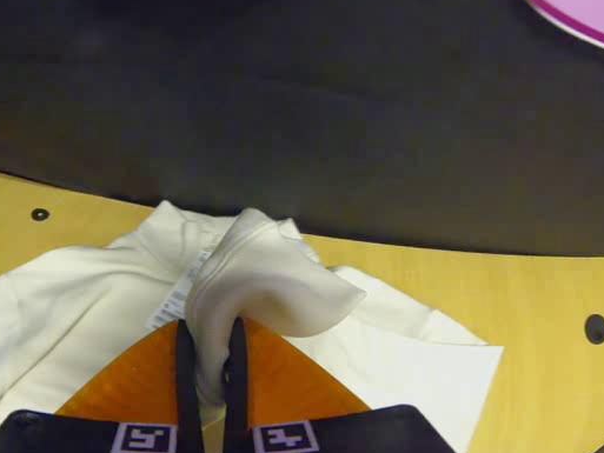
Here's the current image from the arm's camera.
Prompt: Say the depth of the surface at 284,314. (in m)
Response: 0.163 metres

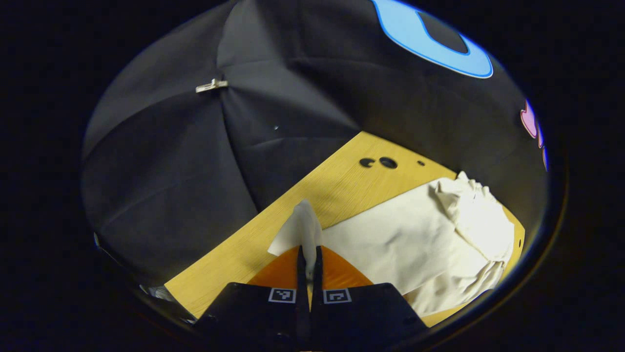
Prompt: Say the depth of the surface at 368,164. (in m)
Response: 0.397 metres

